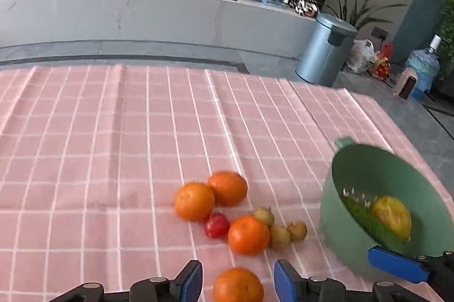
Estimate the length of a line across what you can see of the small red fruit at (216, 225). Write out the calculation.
True size ≈ 2.8 cm
Opposite edges: (212, 239), (221, 213)
Apparent size = sqrt((221 - 212)^2 + (239 - 213)^2) = 28 px
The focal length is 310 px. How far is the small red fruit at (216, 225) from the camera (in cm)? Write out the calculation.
Depth = focal length * true size / apparent size = 310 * 2.8 / 28 = 31.0 cm
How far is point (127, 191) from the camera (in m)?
0.334
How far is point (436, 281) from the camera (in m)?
0.180
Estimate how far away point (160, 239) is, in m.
0.305
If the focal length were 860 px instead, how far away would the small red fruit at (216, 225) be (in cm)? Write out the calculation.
Depth = focal length * true size / apparent size = 860 * 2.8 / 28 = 86.0 cm
